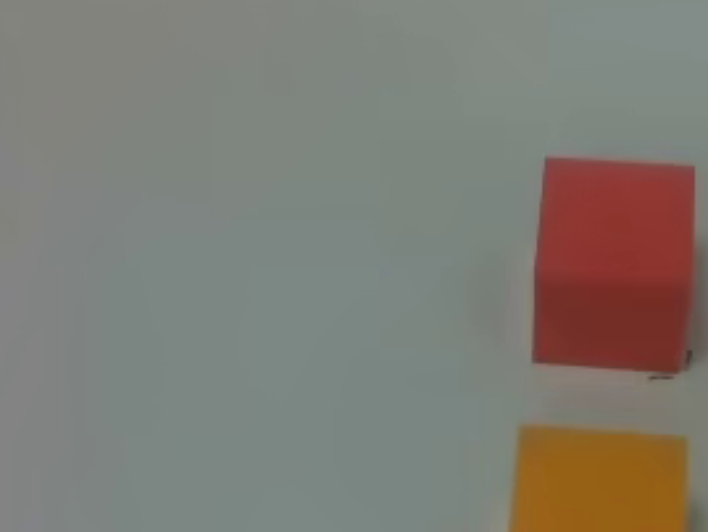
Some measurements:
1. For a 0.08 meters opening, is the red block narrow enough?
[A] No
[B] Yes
B
